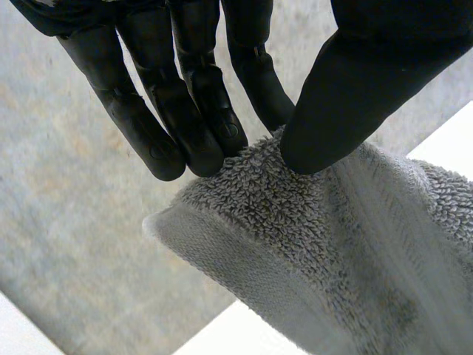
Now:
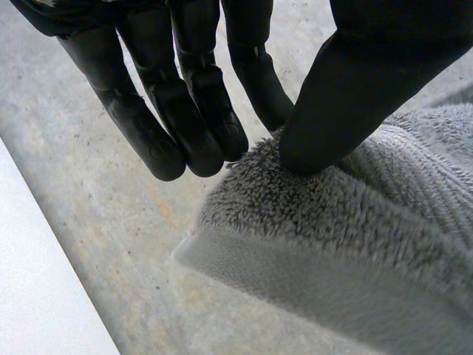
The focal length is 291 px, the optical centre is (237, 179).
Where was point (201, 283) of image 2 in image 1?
[56, 173]
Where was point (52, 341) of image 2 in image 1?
out of view
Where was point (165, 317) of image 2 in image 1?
[15, 210]
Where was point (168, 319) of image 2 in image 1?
[20, 212]
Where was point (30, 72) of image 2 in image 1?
out of view
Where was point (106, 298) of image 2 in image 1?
out of view
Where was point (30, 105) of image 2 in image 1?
out of view
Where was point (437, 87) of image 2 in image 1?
out of view
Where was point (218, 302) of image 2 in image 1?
[77, 191]
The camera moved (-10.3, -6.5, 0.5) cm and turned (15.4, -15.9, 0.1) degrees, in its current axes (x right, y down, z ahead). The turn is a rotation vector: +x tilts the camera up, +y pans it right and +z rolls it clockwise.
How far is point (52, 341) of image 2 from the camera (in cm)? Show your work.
Match in image 1: out of view, so can't triangulate
Depth ≈ 48.3 cm
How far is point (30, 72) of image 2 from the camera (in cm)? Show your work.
Match in image 1: out of view, so can't triangulate
Depth ≈ 66.2 cm
